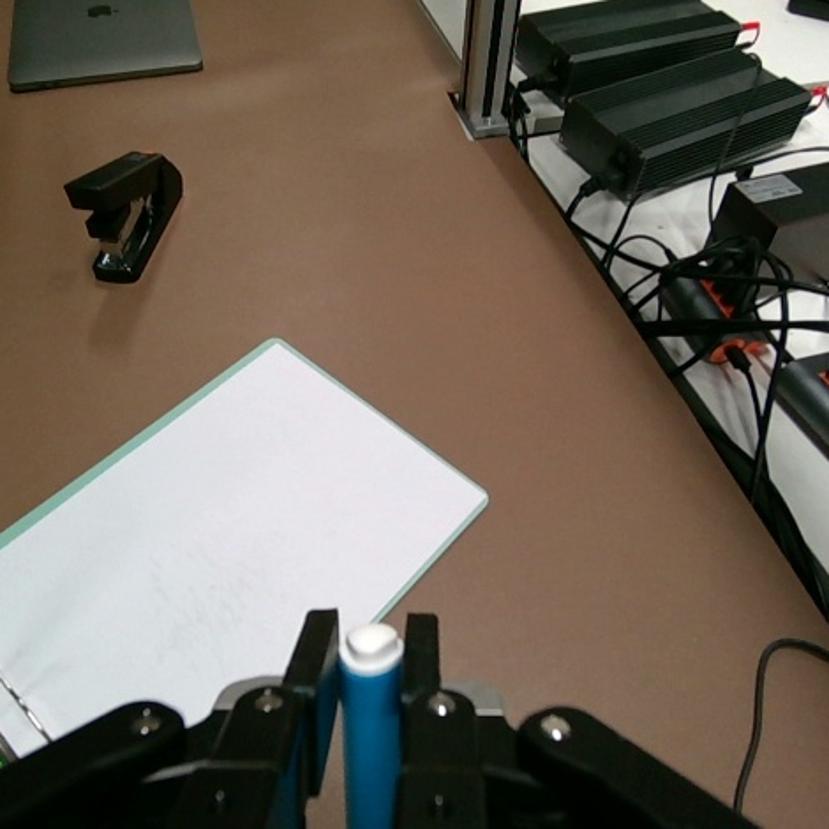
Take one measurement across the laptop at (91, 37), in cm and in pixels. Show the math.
True size ~ 21.7 cm
Opposite edges: (11, 37), (196, 37)
Size in pixels = 196 - 11 = 185 px
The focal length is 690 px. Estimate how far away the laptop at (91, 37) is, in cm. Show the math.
Depth = focal length * true size / size in pixels = 690 * 21.7 / 185 = 80.9 cm
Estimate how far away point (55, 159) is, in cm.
68.3
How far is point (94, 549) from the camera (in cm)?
43.4
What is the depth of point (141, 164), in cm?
57.9
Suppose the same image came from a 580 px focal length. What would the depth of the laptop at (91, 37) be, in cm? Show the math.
Depth = focal length * true size / size in pixels = 580 * 21.7 / 185 = 68.0 cm
